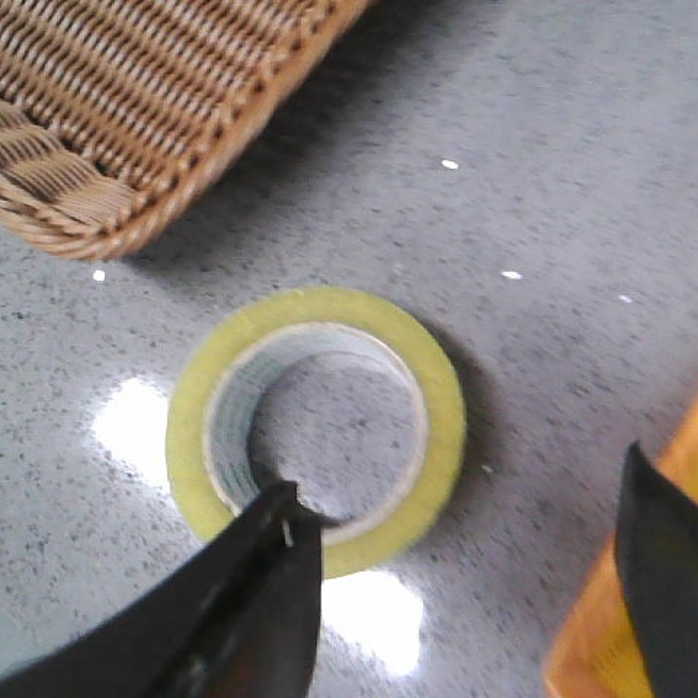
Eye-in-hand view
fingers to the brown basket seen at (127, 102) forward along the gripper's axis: 240 mm
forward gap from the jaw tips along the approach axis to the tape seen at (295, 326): 158 mm
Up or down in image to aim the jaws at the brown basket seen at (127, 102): up
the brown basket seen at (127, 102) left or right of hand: left
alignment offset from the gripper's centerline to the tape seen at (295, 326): left by 63 mm and down by 23 mm
